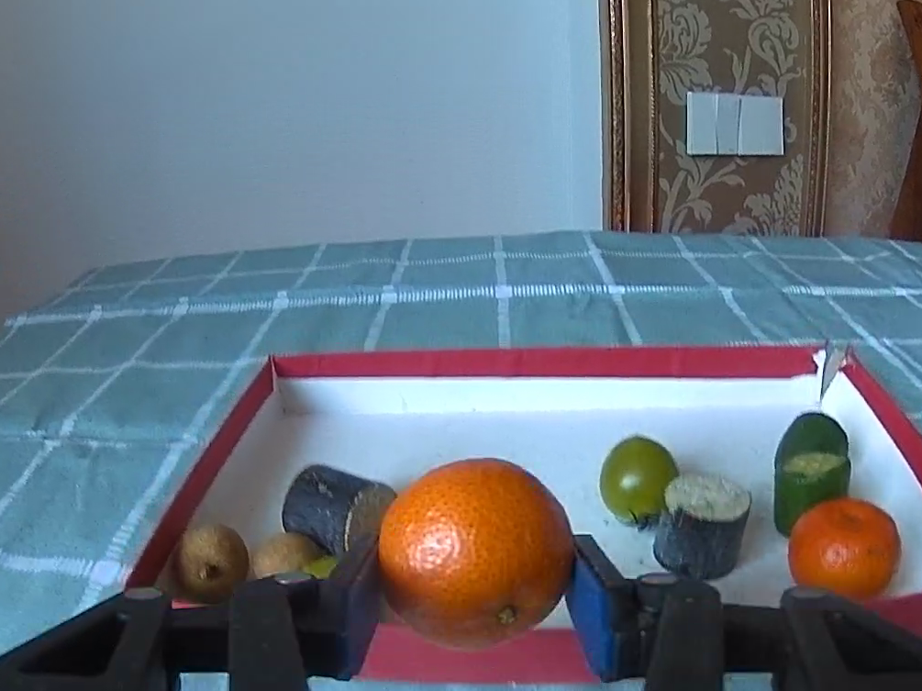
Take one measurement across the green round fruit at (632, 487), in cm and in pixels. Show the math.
Real size ≈ 3.6 cm
Opposite edges: (617, 520), (654, 440)
Apparent size = √((654 - 617)² + (520 - 440)²) = 88 px
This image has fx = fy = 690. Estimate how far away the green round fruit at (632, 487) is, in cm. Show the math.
Depth = focal length × real size / apparent size = 690 × 3.6 / 88 = 28.2 cm
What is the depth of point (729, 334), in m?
0.457
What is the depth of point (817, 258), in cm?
61.2
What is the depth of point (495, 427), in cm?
34.9
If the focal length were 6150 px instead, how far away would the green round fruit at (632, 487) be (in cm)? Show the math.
Depth = focal length × real size / apparent size = 6150 × 3.6 / 88 = 251.6 cm
